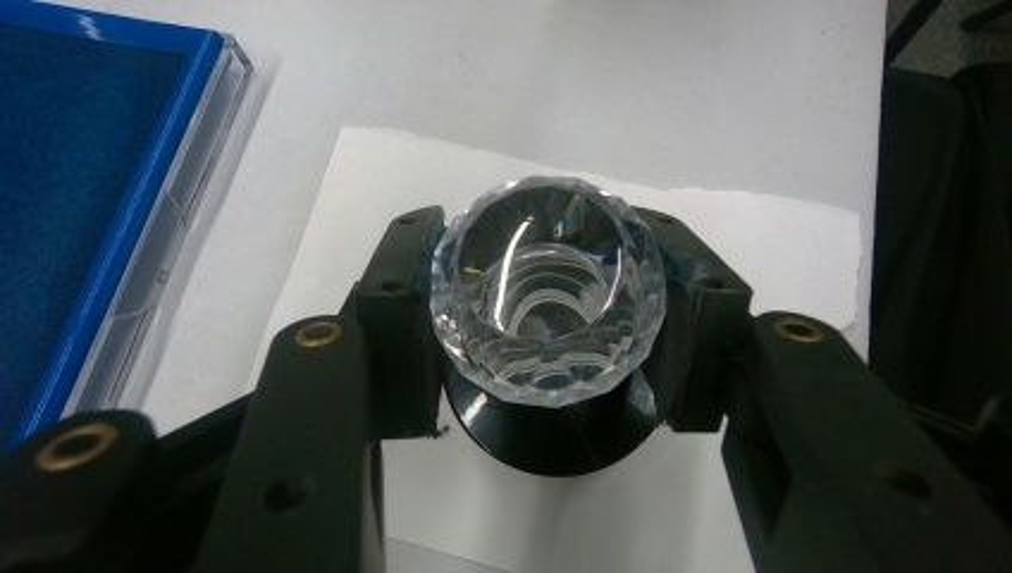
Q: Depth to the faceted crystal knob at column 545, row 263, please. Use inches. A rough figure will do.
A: Approx. 4 inches
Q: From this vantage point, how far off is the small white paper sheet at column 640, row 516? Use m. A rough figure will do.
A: Approx. 0.12 meters
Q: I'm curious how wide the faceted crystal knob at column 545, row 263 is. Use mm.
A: Approx. 41 millimeters
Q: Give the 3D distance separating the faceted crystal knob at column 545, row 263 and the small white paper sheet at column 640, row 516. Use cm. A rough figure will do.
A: Approx. 7 centimeters
